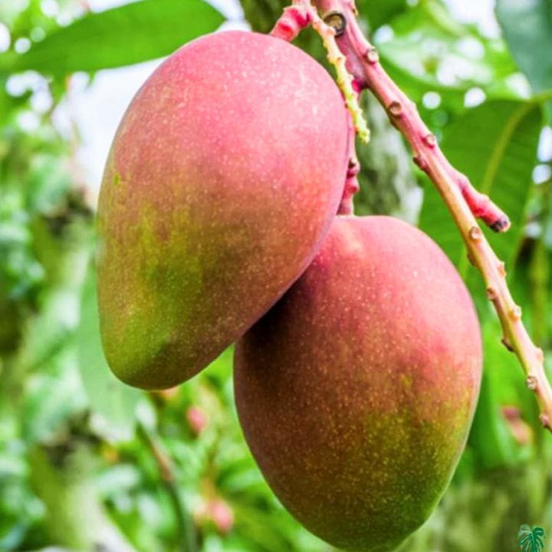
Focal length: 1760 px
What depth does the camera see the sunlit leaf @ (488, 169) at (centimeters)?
77.7 cm
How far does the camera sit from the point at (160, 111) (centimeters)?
57.1 cm
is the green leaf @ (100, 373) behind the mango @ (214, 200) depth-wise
Yes
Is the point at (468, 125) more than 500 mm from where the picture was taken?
Yes
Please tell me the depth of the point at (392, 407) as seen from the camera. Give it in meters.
0.585 m
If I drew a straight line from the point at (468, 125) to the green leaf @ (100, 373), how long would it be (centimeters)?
21.4 cm
